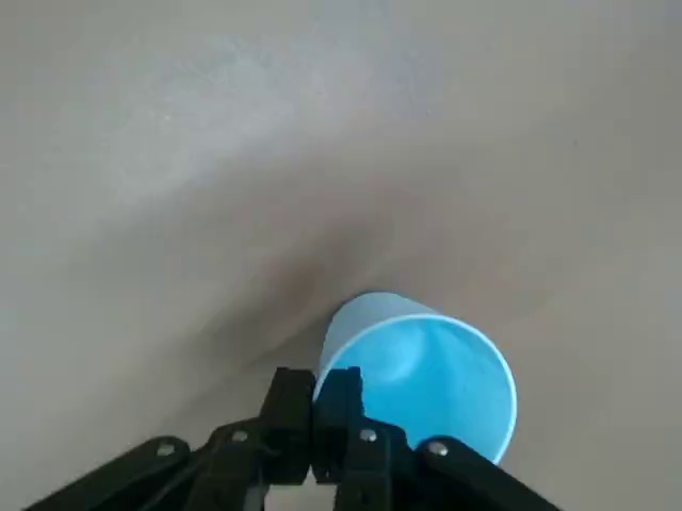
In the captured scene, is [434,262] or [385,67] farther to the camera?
[434,262]

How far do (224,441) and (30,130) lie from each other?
16.8cm

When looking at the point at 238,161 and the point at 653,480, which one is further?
the point at 653,480

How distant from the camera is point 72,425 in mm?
208

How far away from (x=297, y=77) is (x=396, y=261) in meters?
0.106

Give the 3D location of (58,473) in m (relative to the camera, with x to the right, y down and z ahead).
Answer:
(-0.148, 0.111, 0.212)

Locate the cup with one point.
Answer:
[427,372]

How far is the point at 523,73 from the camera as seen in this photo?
21.7 centimetres

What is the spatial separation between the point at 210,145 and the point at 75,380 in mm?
135

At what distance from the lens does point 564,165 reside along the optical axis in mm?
232

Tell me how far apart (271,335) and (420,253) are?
0.092 m

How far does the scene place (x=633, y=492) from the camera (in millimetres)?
294

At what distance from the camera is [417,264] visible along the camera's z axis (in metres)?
0.227

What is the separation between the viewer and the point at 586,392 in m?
0.268

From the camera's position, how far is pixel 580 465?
11.01 inches

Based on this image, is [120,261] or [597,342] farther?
[597,342]

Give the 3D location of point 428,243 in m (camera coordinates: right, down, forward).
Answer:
(0.046, -0.009, 0.226)

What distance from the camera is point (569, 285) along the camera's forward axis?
24.9 cm
